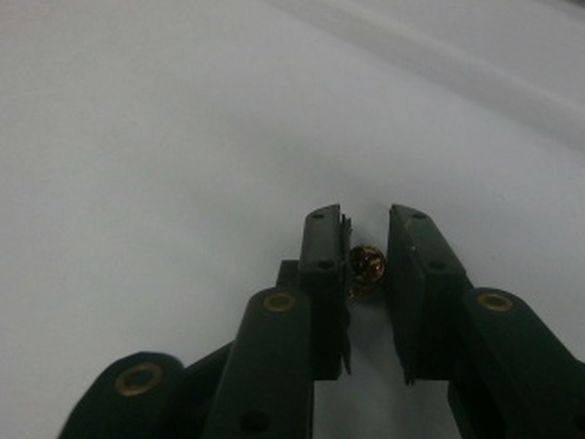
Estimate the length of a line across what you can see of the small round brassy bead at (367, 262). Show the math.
True size ≈ 1.2 cm
Edge pixels: (367, 246), (367, 293)
Size in the image = 293 - 246 = 47 px
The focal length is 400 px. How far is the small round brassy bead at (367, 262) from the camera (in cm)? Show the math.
Depth = focal length · true size / size in the image = 400 · 1.2 / 47 = 10.2 cm
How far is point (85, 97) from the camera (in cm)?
13.5
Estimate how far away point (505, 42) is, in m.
0.152
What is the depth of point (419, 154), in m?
0.132
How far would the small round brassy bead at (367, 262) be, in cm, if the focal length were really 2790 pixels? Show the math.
Depth = focal length · true size / size in the image = 2790 · 1.2 / 47 = 71.2 cm
